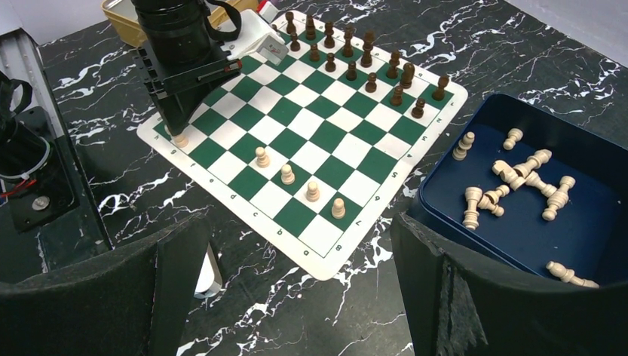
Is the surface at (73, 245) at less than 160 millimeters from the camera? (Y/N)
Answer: N.
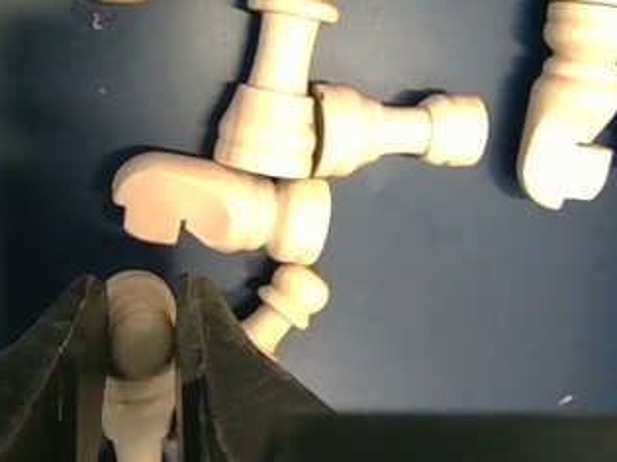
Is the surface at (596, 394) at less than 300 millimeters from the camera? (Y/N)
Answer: Y.
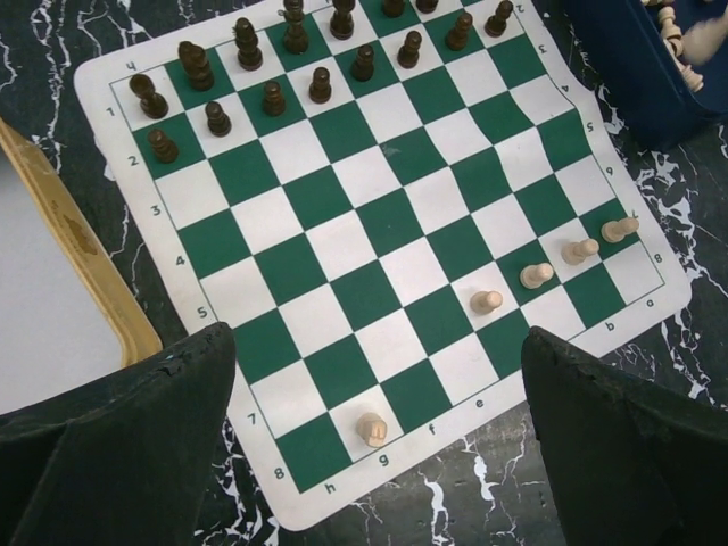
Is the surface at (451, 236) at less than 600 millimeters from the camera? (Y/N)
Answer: Y.
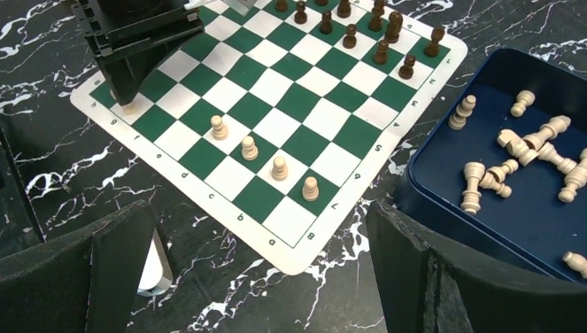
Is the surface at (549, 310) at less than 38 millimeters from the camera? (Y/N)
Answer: N.
